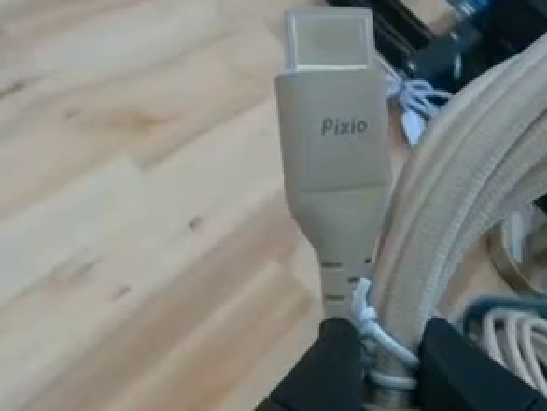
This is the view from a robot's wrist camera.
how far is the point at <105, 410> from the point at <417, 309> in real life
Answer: 302 millimeters
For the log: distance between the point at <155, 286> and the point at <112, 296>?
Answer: 28 millimeters
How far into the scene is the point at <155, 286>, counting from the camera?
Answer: 406 millimeters
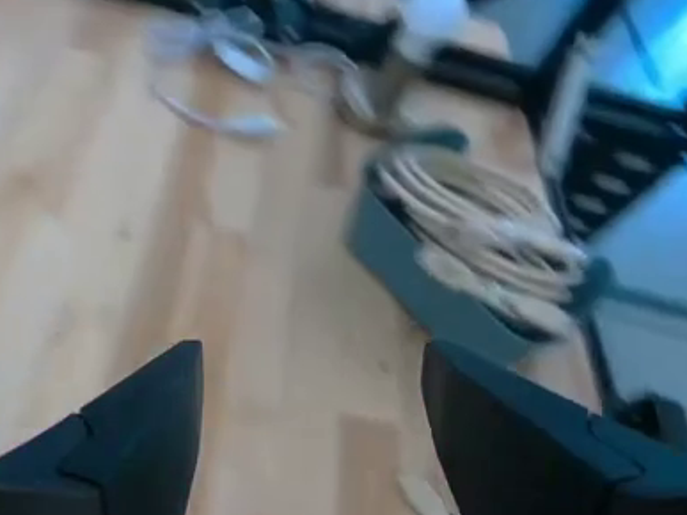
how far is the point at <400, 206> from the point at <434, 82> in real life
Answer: 323 millimeters
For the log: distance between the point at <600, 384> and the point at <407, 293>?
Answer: 193 millimeters
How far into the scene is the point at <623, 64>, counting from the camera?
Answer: 2912 millimeters
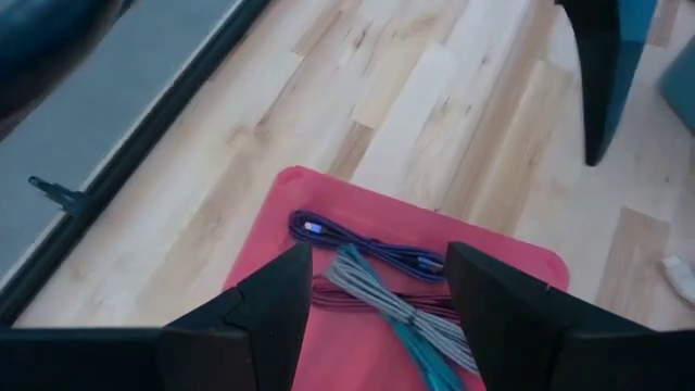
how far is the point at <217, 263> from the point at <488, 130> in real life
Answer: 328 millimeters
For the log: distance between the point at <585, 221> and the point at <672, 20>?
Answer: 310 millimeters
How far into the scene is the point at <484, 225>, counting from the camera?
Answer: 359 millimeters
